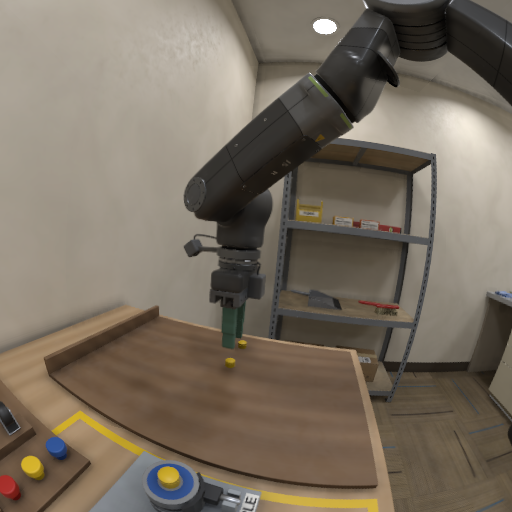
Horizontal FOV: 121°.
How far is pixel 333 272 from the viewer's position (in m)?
1.683

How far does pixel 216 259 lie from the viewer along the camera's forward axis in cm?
140.4

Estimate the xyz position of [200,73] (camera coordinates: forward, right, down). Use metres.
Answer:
(0.864, -0.253, -0.831)

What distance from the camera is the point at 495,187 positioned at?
1.265m

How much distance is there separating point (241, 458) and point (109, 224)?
625 mm

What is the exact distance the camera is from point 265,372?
403 millimetres

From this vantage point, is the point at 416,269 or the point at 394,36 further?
the point at 416,269

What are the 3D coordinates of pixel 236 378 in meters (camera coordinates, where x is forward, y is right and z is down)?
(0.377, -0.033, 0.209)

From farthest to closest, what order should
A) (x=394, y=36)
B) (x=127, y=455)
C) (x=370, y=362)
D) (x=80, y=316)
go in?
(x=370, y=362) → (x=80, y=316) → (x=127, y=455) → (x=394, y=36)

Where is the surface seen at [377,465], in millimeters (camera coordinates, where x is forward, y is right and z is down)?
(191, 149, 258)

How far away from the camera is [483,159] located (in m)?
1.270

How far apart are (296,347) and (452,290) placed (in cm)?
174.7

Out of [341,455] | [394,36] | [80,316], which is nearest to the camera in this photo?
[394,36]

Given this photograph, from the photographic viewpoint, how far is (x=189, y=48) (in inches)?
28.59

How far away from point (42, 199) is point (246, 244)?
449mm

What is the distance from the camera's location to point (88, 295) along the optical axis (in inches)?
20.68

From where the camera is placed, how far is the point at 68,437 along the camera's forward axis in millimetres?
174

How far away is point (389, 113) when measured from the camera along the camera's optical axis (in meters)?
1.448

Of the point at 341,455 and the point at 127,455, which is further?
the point at 341,455

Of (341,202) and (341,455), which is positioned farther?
(341,202)

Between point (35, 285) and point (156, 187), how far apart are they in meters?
0.520

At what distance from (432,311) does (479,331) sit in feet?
2.049

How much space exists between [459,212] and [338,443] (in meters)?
1.965
